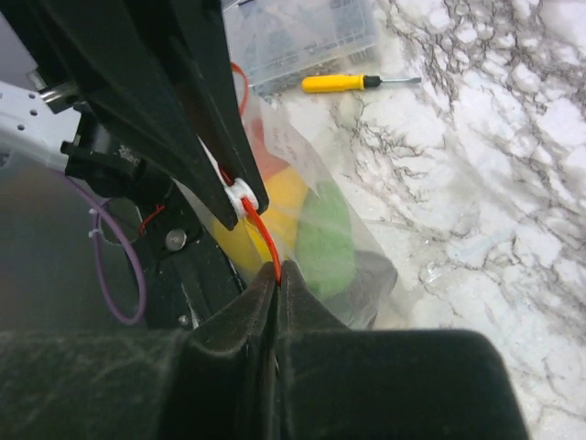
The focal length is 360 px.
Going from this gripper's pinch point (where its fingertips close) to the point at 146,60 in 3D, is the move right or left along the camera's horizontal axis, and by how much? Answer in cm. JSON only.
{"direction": "left", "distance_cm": 4.1}

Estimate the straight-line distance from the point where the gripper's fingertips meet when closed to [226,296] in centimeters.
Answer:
29.0

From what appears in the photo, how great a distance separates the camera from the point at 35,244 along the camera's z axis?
1.768ft

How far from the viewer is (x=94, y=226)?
50.7 cm

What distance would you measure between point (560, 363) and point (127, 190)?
0.469 meters

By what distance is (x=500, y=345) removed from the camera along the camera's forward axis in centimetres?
32.2

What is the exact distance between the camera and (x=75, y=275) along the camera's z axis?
49.6 cm

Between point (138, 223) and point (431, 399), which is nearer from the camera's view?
point (431, 399)

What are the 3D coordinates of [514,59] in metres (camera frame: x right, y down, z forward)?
(0.248, -0.185, 0.403)

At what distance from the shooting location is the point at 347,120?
443 millimetres

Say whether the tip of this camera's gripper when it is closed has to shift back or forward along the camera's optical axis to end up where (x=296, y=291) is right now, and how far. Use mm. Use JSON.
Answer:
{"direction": "back", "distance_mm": 42}

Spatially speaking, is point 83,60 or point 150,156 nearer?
point 83,60

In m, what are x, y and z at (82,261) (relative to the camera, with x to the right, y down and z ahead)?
(-0.298, 0.056, 0.499)

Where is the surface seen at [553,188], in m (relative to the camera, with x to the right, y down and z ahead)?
(0.254, -0.033, 0.349)

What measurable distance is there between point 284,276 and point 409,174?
31.2 centimetres

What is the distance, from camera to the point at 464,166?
1.255 feet

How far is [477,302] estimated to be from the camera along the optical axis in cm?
33.9

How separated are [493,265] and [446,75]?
22.9cm

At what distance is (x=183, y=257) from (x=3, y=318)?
30.2 cm

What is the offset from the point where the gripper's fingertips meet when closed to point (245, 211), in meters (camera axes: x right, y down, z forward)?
(-0.015, -0.024, 0.002)

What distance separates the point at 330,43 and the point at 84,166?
0.323m

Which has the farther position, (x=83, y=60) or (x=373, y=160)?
(x=373, y=160)

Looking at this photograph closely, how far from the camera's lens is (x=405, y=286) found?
1.192 ft

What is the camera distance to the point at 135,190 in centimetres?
43.7

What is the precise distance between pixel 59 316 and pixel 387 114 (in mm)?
504

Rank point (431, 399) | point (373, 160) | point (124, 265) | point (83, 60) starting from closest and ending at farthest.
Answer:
point (431, 399) < point (83, 60) < point (373, 160) < point (124, 265)

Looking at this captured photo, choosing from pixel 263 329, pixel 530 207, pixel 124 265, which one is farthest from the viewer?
pixel 124 265
